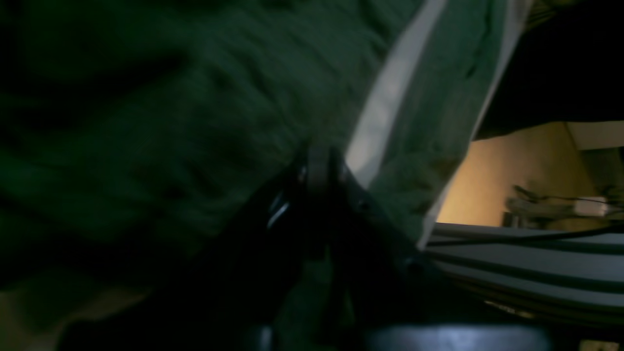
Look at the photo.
- Depth to point (601, 312), please. In centimetres, please. Round it. Just the number.
= 18
- Could you tell me how far apart point (133, 177) and point (551, 186) really are? In centimetres, please. Round it. Just the number.
= 311
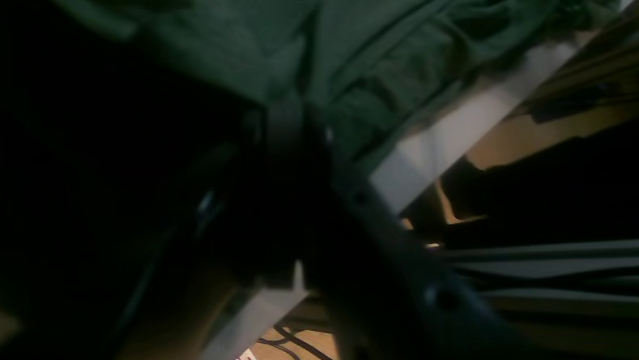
- Depth to point (412, 16), please. In centimetres, please. Round it. Just the number.
= 32
- Could you tell me how far apart point (497, 99) and point (614, 117) really are? In centimetres, please. Round it. Just the number.
= 75
